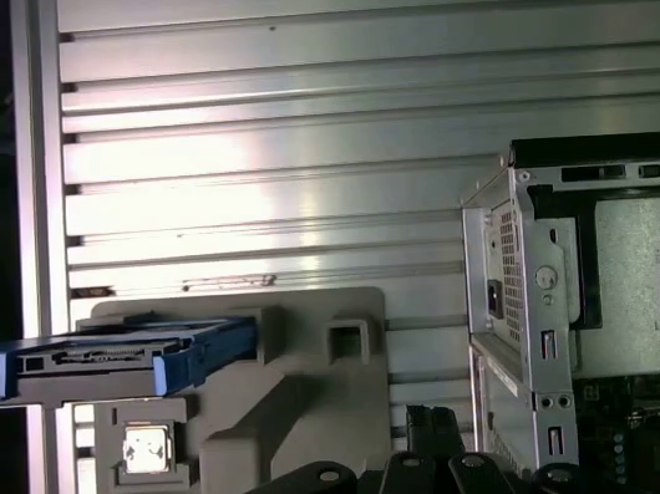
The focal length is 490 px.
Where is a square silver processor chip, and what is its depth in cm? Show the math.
Pixel: (147, 441)
Opposite edges: (147, 424), (147, 473)
Apparent span = 473 − 424 = 49 px
True span ≈ 3.4 cm
Distance from the camera = focal length × true span / apparent span = 490 × 3.4 / 49 = 34.0 cm
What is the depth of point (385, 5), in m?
0.380
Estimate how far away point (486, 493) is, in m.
0.098
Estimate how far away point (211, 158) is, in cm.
37.7
